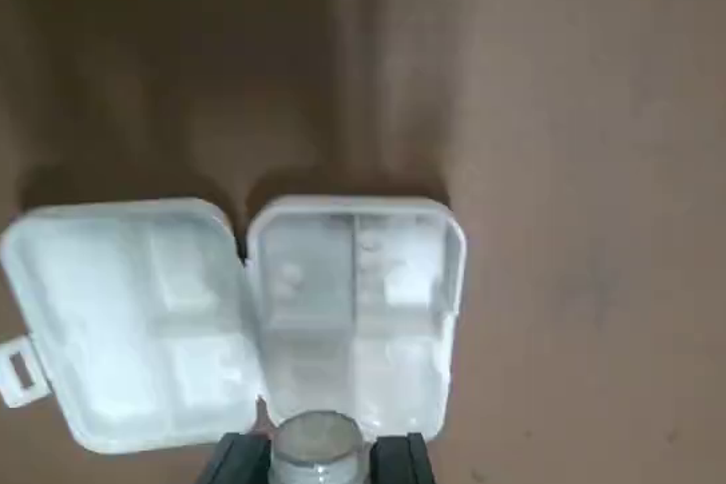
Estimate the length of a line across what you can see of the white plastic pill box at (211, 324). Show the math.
Real size ≈ 15.2 cm
Endpoints: (28, 328), (455, 319)
Size in pixels = √((455 − 28)² + (328 − 319)²) = 427 px
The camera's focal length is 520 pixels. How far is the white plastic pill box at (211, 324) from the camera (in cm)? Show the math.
Distance from the camera = focal length × real size ÷ size in pixels = 520 × 15.2 ÷ 427 = 18.5 cm
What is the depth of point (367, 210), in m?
0.170
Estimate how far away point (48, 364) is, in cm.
18.9
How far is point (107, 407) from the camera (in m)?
0.212
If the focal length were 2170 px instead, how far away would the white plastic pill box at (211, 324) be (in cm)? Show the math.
Distance from the camera = focal length × real size ÷ size in pixels = 2170 × 15.2 ÷ 427 = 77.2 cm
